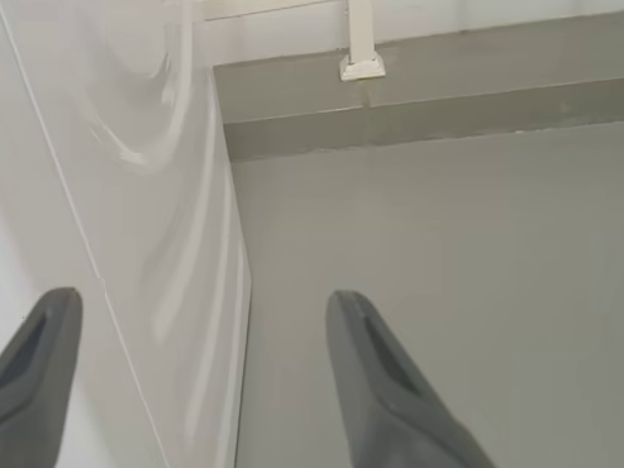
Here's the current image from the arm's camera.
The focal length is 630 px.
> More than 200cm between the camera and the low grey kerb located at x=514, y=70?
nope
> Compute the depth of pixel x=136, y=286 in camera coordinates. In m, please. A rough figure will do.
about 0.31m
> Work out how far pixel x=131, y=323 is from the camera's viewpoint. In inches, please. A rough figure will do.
about 12in
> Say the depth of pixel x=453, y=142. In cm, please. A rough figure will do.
about 97cm
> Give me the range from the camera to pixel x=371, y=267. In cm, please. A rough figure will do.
about 78cm
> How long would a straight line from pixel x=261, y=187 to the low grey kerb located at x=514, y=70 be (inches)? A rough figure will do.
about 16in
